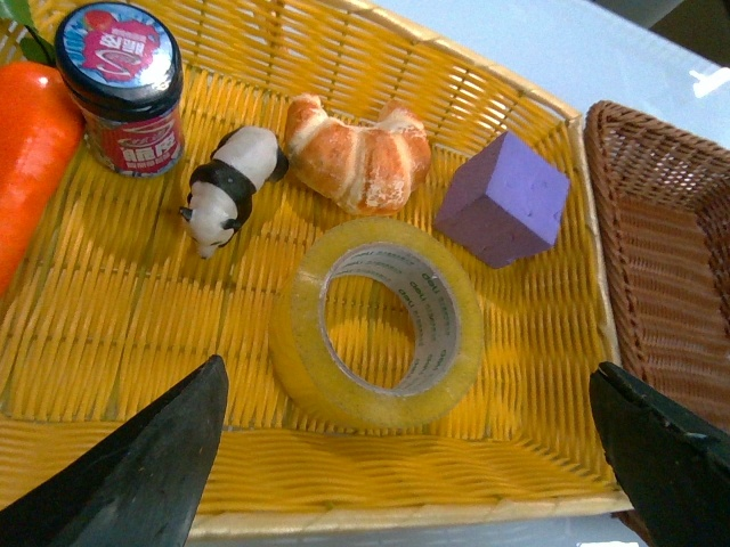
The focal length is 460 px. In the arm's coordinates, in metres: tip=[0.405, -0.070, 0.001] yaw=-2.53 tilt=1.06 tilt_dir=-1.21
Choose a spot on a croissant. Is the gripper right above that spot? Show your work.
Croissant: at (359, 160)
Spot straight below the gripper: (252, 447)
Error right in the picture ≈ 0.031 m
Error up in the picture ≈ 0.155 m
Picture right, in the arm's axes = (cos(yaw), sin(yaw)) = (cos(-2.53), sin(-2.53)) = (-0.819, -0.574)
Picture up, in the arm's axes = (-sin(yaw), cos(yaw)) = (0.574, -0.819)
Move = error right × picture right + error up × picture up = 0.031 × (-0.819, -0.574) + 0.155 × (0.574, -0.819) = (0.064, -0.145) m
Goal = tip + move = (0.405, -0.070) + (0.064, -0.145) = (0.469, -0.215) m
Length of the move = √(0.064² + (-0.145)²) = 0.158 m
Lined up (within 0.02 m)? 0.158 ≥ 0.02, so no
